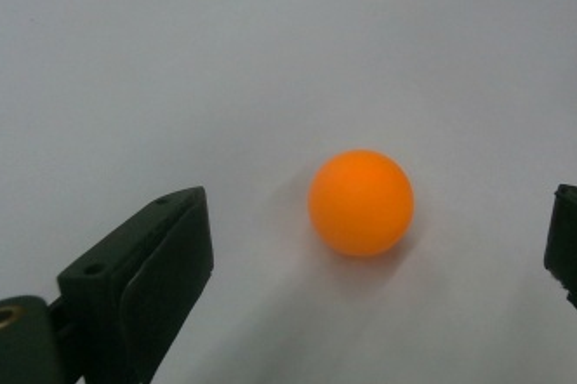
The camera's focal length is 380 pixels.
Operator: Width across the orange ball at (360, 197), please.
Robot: 3.7 cm.
